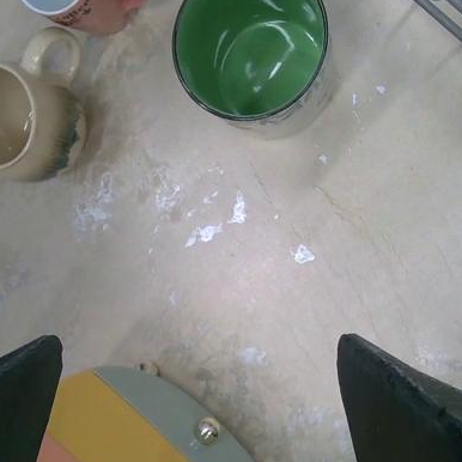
**From the camera's view, a person staring at the pink mug at pixel (93, 4) hears 'look at the cream mug at pixel (19, 123)'. Which way do they turn, left or right?
[A] left
[B] right**
A

**If the robot shifts sideways to the camera's right, does it go toward or away from the cream mug at pixel (19, 123)?
[A] toward
[B] away from**
B

